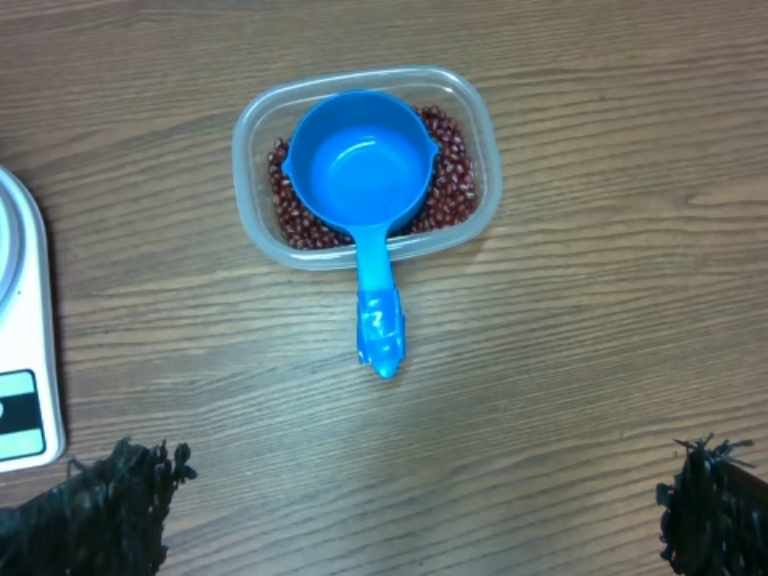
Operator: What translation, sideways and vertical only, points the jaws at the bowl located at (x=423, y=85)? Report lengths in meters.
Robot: left by 0.005 and up by 0.050
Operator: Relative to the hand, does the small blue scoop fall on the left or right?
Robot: left
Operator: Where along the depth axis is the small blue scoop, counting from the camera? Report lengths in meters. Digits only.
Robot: 0.356
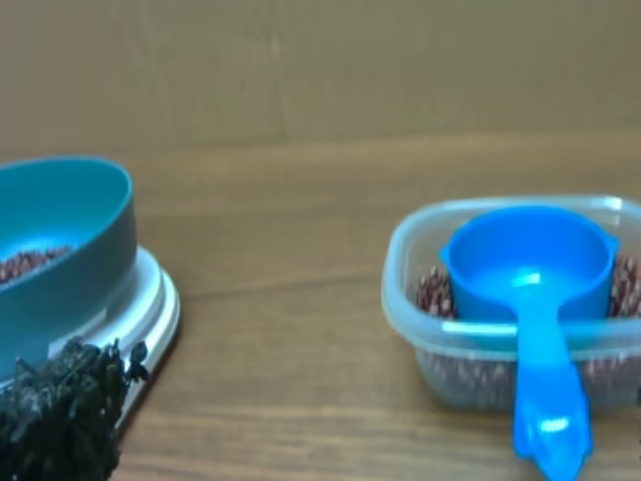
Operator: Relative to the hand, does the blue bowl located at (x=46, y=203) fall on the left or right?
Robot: left
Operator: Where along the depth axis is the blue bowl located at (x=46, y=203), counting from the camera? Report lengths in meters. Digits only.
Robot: 0.388
